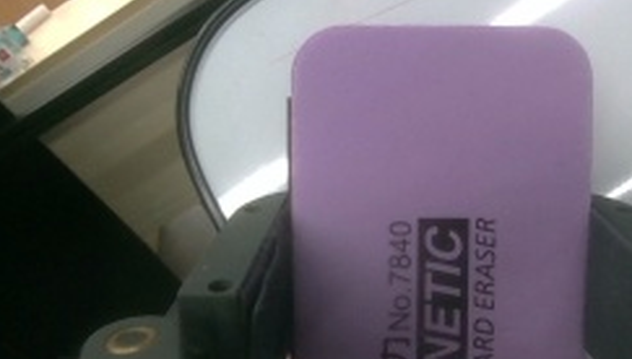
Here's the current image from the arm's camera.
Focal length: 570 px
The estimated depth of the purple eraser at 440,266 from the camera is 8.5 cm.
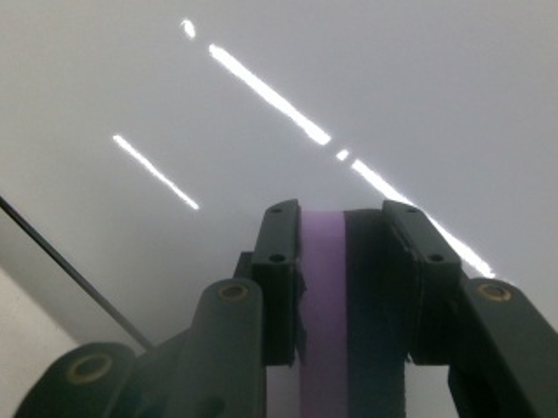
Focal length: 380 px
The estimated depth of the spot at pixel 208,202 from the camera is 15.0 cm.
